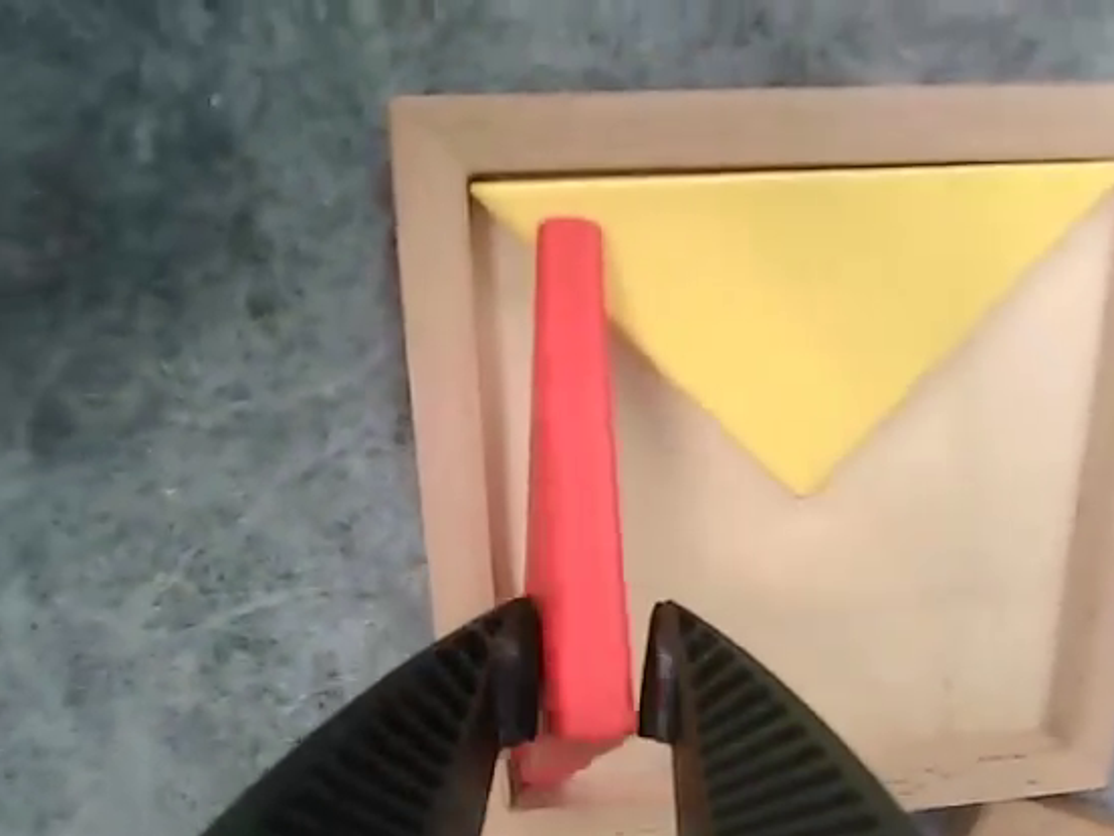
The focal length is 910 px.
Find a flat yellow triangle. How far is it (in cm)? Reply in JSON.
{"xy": [814, 283], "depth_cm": 14.3}
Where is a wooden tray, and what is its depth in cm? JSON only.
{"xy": [440, 404], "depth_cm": 13.8}
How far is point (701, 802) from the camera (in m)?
0.093
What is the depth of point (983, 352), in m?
0.156
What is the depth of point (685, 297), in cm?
14.1
